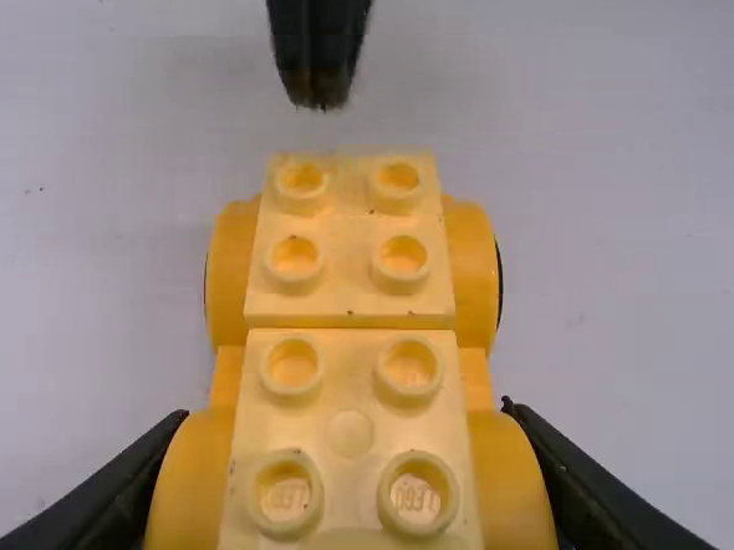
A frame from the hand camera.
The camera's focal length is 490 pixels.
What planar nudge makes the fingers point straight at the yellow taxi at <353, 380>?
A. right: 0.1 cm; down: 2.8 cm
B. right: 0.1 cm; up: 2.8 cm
B
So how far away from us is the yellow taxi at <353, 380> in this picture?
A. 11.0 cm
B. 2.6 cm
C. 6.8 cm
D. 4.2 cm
C
